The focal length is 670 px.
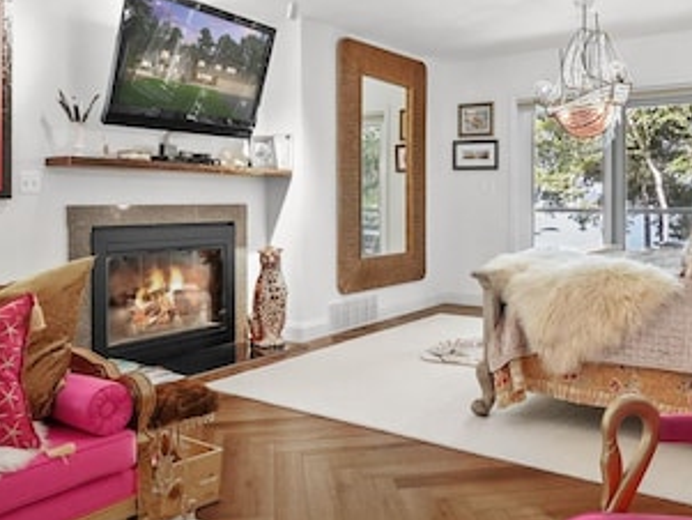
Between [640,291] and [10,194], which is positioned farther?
[10,194]

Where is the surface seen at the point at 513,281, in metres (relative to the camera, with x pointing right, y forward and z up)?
(0.83, 3.23, -0.10)

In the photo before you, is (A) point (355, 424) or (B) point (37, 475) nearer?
(B) point (37, 475)

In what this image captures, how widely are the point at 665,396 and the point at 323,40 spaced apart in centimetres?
367

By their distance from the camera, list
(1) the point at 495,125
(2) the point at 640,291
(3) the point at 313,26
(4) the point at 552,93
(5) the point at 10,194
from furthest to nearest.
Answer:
(1) the point at 495,125
(3) the point at 313,26
(4) the point at 552,93
(5) the point at 10,194
(2) the point at 640,291

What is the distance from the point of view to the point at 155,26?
3.85 metres

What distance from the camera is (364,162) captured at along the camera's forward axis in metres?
5.82

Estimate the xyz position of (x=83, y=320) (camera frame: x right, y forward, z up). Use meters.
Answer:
(-1.47, 3.90, -0.33)

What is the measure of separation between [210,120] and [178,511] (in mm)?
2793

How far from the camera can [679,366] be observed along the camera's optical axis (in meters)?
2.82

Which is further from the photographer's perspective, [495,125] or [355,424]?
[495,125]

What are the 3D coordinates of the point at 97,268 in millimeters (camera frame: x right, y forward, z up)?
(-1428, 3964, -33)

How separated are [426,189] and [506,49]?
157 cm

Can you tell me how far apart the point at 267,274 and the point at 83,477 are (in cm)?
294

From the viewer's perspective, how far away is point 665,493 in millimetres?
2430

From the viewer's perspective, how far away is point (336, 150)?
541 centimetres

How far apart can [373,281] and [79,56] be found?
300 centimetres

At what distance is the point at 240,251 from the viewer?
4.81 meters

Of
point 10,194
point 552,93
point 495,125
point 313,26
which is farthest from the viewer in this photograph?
point 495,125

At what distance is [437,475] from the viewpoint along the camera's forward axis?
2.69 m

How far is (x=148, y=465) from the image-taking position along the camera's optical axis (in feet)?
6.75

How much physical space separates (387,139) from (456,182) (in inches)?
40.8

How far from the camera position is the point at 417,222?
6.48m
